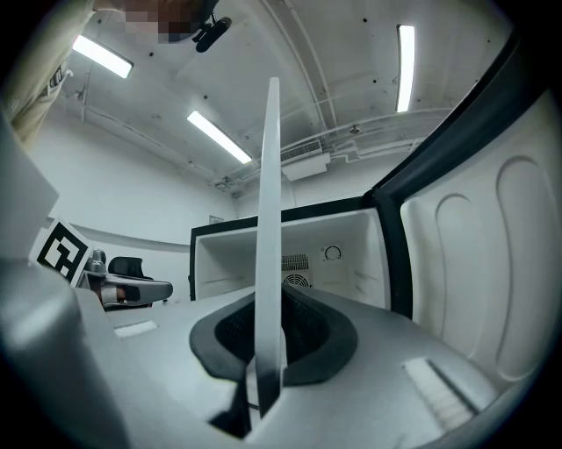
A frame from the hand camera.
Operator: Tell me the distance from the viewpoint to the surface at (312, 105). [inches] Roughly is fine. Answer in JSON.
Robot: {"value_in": 69}
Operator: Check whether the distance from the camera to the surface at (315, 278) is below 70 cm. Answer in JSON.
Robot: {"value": true}
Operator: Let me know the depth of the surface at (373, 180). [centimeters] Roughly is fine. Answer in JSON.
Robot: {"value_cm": 225}
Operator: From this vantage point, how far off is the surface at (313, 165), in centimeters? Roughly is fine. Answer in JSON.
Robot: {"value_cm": 250}
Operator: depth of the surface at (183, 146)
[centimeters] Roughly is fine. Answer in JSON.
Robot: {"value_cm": 215}
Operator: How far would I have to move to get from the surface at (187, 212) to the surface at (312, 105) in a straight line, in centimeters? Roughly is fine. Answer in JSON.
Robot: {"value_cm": 314}
